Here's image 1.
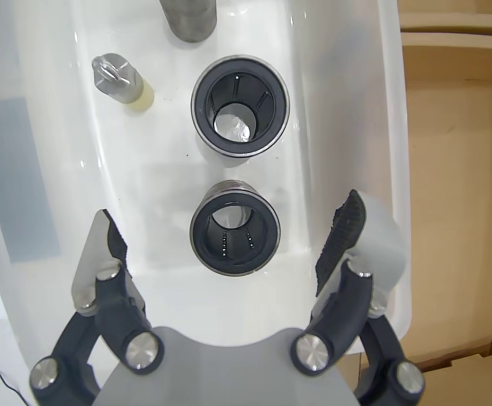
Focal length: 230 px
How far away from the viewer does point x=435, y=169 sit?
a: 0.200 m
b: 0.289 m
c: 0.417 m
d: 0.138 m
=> a
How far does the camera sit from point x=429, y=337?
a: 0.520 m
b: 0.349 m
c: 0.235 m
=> c
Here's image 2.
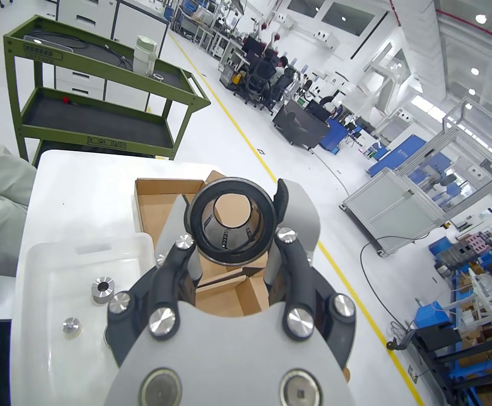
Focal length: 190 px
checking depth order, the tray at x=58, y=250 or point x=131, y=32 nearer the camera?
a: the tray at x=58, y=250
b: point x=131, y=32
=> a
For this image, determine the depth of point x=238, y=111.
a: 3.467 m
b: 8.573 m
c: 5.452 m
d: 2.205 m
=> a
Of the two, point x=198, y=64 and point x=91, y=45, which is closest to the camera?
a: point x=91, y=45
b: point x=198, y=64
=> a
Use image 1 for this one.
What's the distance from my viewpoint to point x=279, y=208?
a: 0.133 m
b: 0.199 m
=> b
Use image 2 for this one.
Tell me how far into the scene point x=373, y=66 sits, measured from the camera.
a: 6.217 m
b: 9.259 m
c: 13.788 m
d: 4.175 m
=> a
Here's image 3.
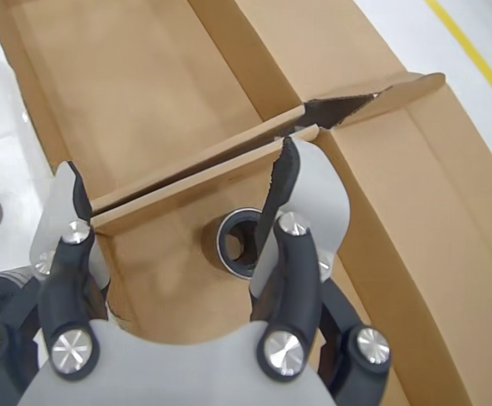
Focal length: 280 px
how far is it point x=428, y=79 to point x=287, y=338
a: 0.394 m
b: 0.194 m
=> a
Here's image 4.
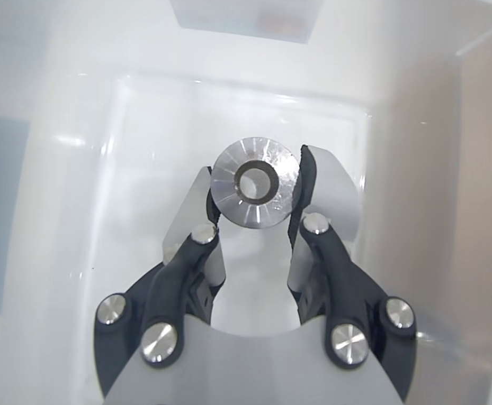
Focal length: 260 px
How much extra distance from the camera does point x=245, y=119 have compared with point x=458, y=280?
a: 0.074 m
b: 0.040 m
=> a
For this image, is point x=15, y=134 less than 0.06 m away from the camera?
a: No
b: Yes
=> a
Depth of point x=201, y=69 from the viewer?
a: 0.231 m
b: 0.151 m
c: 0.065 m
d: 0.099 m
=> b
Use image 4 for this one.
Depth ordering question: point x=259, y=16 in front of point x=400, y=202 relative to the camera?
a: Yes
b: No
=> a
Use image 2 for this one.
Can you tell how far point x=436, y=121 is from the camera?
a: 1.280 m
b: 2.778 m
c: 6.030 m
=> c
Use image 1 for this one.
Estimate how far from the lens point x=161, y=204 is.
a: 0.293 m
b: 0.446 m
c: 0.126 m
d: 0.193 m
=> d
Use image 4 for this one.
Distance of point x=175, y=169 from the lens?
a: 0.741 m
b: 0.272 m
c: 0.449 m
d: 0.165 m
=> d
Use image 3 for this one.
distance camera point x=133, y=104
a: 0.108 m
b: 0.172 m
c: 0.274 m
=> c
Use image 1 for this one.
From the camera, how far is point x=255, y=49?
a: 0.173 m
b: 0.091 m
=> a
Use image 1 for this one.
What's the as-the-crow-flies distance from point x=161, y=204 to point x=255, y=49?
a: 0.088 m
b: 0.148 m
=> b
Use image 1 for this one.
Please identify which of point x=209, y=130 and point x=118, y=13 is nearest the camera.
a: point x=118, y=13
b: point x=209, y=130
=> b
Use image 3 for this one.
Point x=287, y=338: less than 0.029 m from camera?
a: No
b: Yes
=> a
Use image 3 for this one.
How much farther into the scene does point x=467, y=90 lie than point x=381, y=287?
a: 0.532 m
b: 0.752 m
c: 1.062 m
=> c
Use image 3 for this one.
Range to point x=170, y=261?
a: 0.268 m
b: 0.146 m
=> a
